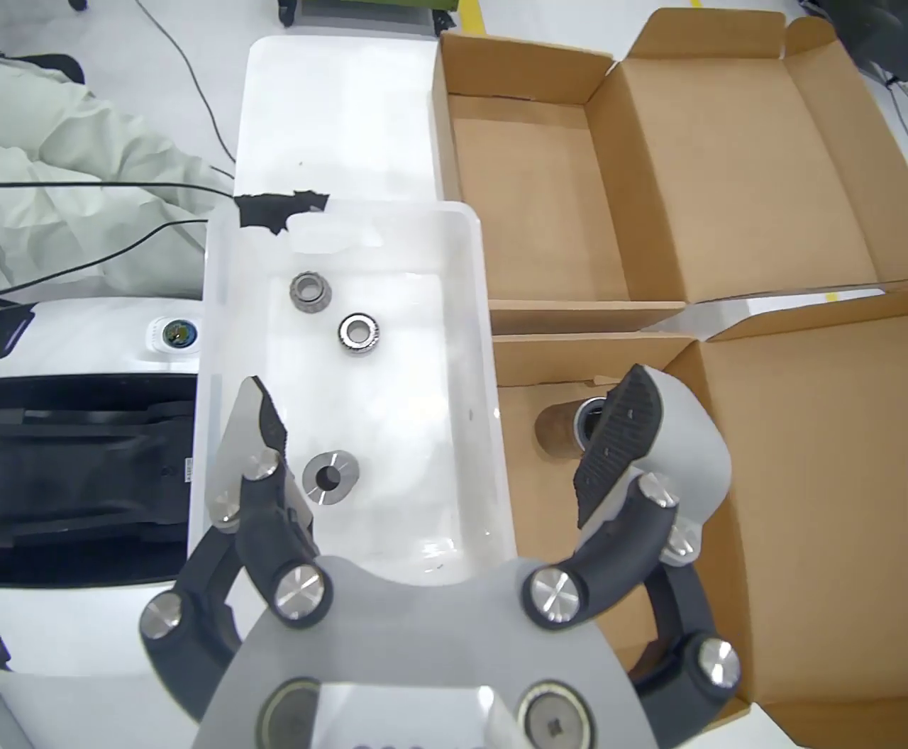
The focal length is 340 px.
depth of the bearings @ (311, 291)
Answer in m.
Looks like 0.324 meters.
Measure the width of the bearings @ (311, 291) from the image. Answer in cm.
I'd put it at 3.6 centimeters.
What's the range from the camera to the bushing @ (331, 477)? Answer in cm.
Close to 25.8 centimeters.
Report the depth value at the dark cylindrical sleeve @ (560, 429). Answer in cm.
28.3 centimeters from the camera.
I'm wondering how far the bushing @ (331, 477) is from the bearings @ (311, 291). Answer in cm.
~17.4 centimeters
